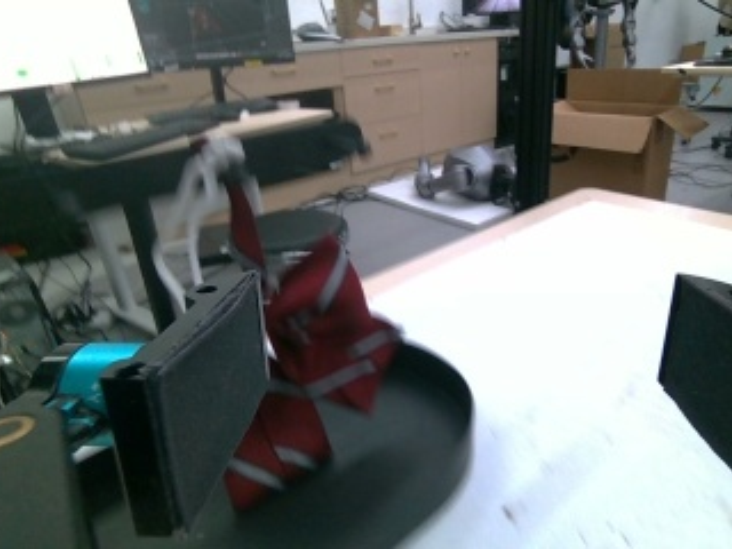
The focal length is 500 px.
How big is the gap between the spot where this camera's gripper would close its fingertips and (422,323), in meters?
0.330

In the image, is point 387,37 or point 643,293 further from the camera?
point 387,37

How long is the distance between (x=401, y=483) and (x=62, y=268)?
2.531 metres

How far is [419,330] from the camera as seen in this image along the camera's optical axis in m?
0.429

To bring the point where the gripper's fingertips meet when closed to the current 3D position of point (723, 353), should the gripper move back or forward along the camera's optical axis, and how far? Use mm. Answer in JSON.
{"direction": "back", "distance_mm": 36}

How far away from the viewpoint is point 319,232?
4.320 ft

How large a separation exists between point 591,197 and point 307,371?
0.635m

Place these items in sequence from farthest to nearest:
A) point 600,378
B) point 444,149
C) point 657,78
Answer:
point 444,149 → point 657,78 → point 600,378

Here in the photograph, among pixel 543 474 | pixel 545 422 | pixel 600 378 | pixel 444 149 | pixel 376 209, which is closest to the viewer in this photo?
pixel 543 474

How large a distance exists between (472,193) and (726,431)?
8.537ft

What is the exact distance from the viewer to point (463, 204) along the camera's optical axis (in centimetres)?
261.3

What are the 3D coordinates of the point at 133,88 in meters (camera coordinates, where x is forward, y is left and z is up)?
(2.250, 0.998, 0.809)

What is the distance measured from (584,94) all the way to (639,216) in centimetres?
185.9

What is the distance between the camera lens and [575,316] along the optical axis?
421 millimetres

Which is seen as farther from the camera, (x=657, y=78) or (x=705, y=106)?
(x=705, y=106)

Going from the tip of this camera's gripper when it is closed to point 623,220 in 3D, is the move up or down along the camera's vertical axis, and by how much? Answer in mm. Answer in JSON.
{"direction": "up", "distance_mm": 77}

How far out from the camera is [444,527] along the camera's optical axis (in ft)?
0.848

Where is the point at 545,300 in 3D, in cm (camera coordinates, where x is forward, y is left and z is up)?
(45.3, -16.9, -2.5)

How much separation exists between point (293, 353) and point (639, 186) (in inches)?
80.88

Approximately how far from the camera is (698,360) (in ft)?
0.274

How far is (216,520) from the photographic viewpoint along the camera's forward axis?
28.1 cm

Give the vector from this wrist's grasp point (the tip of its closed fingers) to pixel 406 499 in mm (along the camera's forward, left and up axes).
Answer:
(130, 1, -103)

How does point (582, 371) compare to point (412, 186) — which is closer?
point (582, 371)

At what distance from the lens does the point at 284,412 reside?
296 millimetres

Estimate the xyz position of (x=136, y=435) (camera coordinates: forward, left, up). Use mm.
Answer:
(66, 29, -20)

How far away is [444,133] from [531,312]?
3142 millimetres

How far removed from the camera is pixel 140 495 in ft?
0.221
